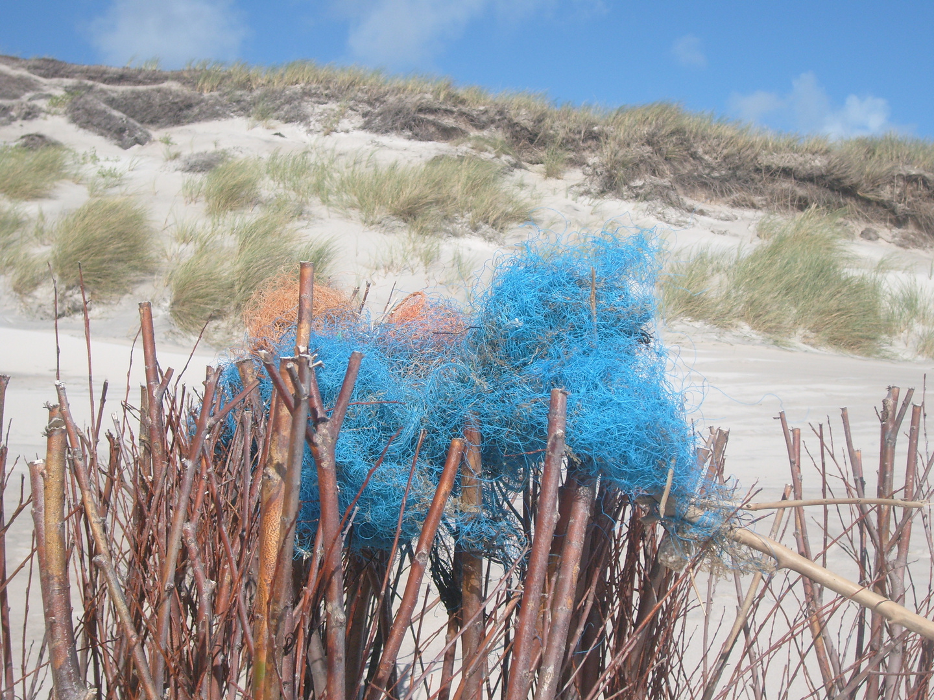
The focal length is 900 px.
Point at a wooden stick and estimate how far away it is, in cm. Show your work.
Position in the image: (181, 518)
Endpoints: (156, 689), (209, 367)
Size in the image = √((209 - 156)² + (689 - 367)²) = 326 px
Real size ≈ 37.1 cm
Depth = focal length · real size / size in the image = 900 · 37.1 / 326 = 102.4 cm
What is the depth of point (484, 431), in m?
1.204
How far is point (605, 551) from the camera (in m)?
1.282
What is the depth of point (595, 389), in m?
1.161
